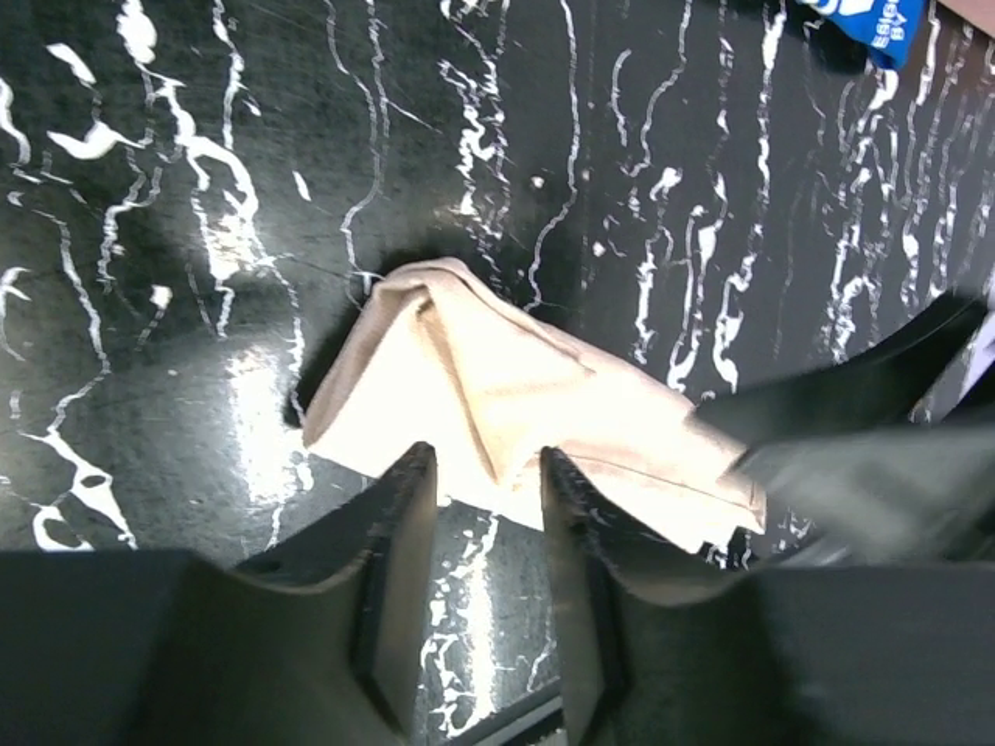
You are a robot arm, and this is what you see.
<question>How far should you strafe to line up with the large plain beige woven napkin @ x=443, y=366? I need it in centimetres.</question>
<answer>Left: 2.1 centimeters.</answer>
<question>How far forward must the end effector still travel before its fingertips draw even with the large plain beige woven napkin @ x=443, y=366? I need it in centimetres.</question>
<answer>Roughly 7.8 centimeters.</answer>
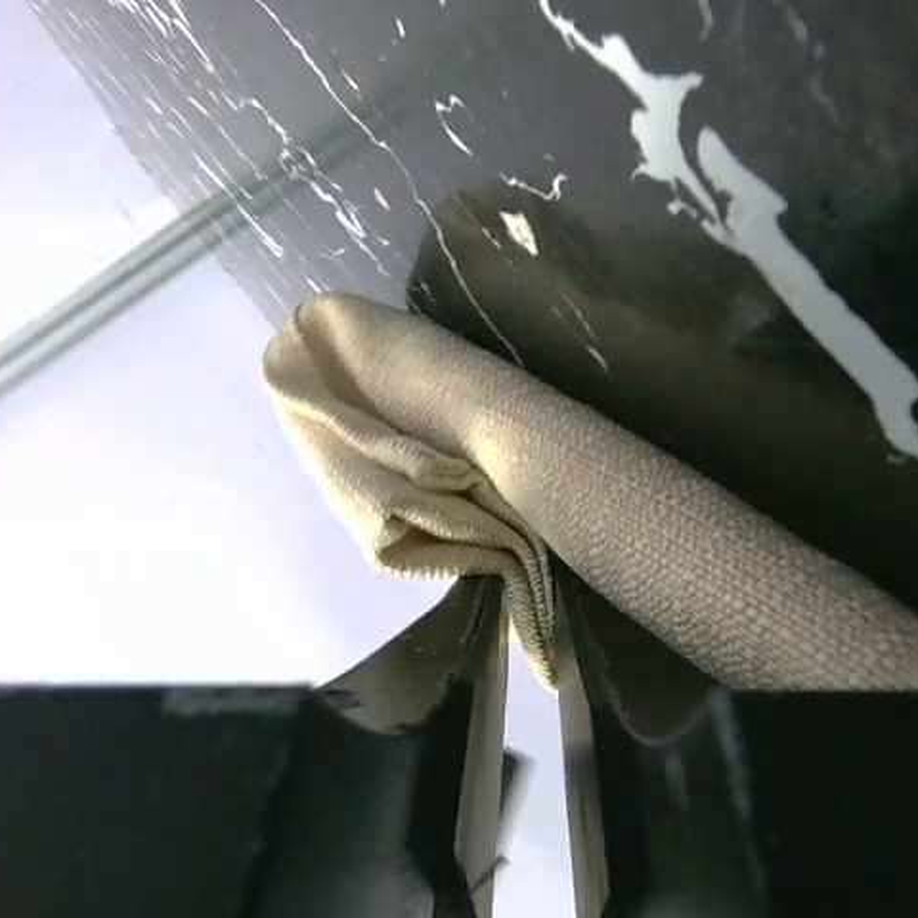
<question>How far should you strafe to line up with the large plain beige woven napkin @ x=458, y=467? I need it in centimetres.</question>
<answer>Left: 1.1 centimeters.</answer>
